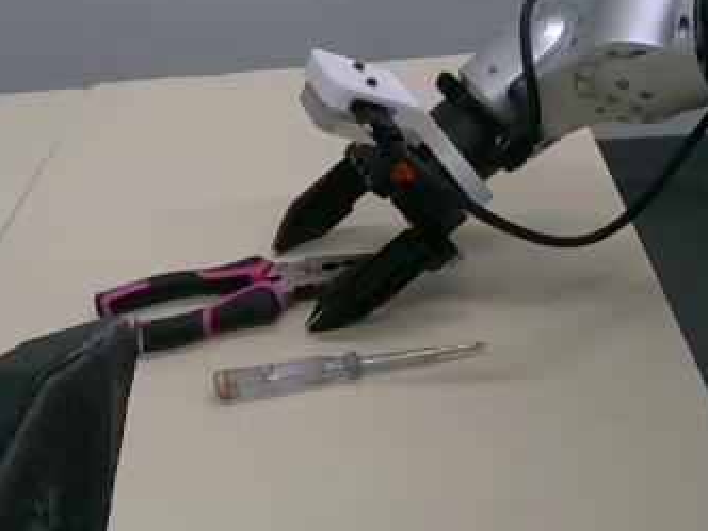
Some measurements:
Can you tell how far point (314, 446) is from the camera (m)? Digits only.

0.374

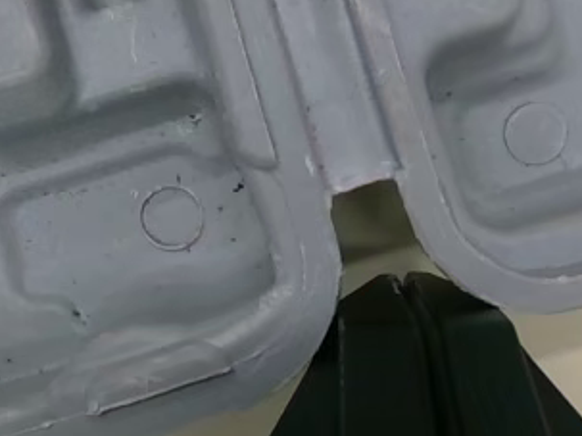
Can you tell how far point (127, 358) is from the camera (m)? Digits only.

0.087

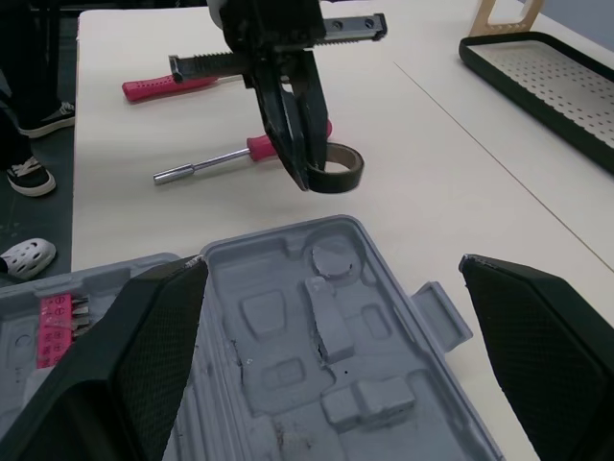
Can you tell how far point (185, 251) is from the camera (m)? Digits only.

0.273

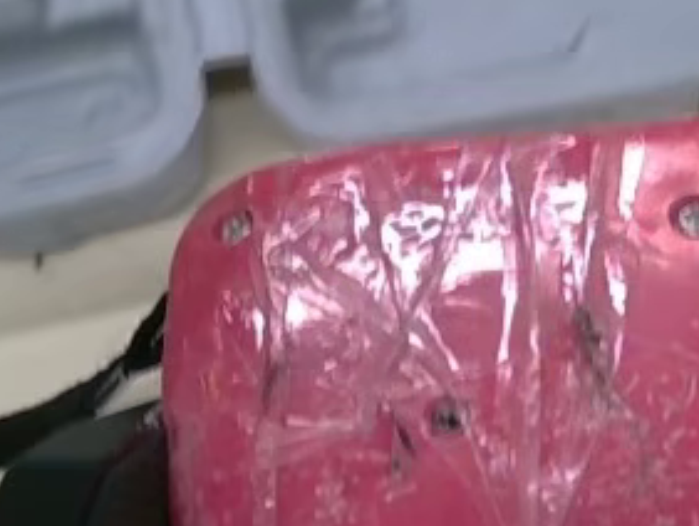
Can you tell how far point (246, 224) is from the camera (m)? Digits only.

0.100

